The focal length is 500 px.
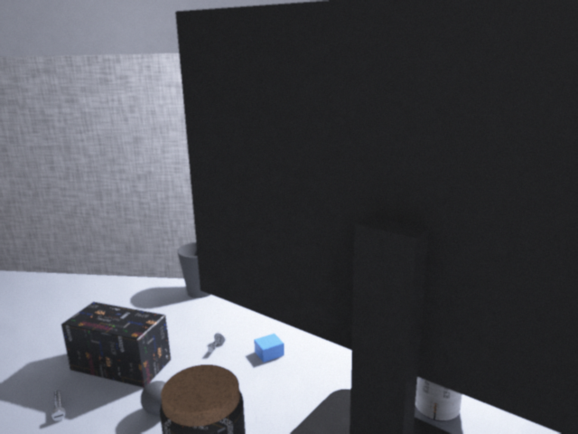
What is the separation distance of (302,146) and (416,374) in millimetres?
231

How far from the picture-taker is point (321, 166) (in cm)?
45.9

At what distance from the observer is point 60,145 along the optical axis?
1.206 metres

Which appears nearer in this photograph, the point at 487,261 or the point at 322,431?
the point at 487,261

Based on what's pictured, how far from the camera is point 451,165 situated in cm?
38.4

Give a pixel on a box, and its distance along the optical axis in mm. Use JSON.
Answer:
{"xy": [117, 343], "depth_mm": 647}

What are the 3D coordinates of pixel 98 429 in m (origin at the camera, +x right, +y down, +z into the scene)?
(-0.224, 0.249, 0.591)

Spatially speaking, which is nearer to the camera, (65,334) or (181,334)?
(65,334)

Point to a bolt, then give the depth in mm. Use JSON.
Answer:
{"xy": [58, 410], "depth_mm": 601}

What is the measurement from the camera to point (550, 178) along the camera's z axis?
0.344 metres

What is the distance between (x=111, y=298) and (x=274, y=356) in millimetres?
347

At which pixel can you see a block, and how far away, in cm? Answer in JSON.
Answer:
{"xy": [269, 347], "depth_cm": 70.3}

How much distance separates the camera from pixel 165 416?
0.447 meters

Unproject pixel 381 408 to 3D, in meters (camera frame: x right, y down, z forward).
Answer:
(0.085, 0.175, 0.461)

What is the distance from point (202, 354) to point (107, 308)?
0.489 feet

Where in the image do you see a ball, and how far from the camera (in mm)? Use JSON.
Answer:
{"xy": [152, 397], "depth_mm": 592}

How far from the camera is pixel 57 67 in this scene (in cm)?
114.2

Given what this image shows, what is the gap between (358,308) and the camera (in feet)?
1.460

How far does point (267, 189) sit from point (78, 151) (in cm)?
85.9

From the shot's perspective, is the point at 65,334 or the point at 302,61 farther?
the point at 65,334

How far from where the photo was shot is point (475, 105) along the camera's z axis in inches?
14.20
